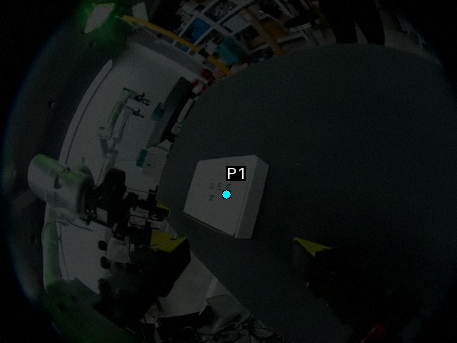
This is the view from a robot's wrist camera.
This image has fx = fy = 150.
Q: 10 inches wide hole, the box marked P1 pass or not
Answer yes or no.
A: Yes.
